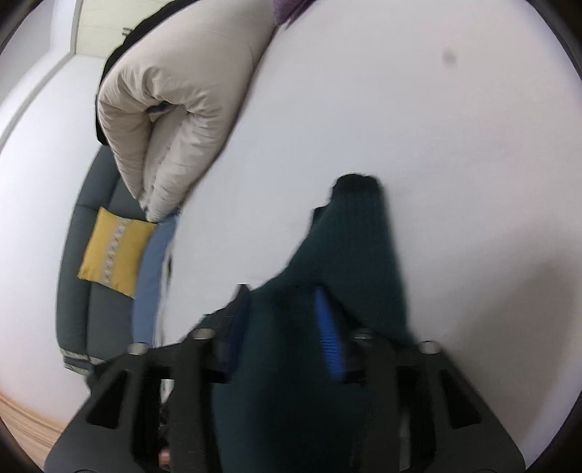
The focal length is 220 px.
Q1. How far does the point at (130, 261) lie from the point of view of this shot in inches? Answer in a sentence.
A1. The depth is 43.0 inches.

Q2. distance from the point at (130, 261) to the point at (100, 178) in inches? Tell me briefly.
A2. Best guess: 29.4 inches.

Q3. camera to the point at (377, 358) distance pls
I need it in inches. Tell me briefly.
A3. Roughly 2.5 inches from the viewpoint.

Q4. Looking at this photo, what's the depth of the point at (429, 352) in inches? Tell me briefly.
A4. Close to 2.5 inches.

Q5. At what distance from the camera does the point at (225, 326) appear in inches? Answer in a sentence.
A5. The depth is 3.2 inches.

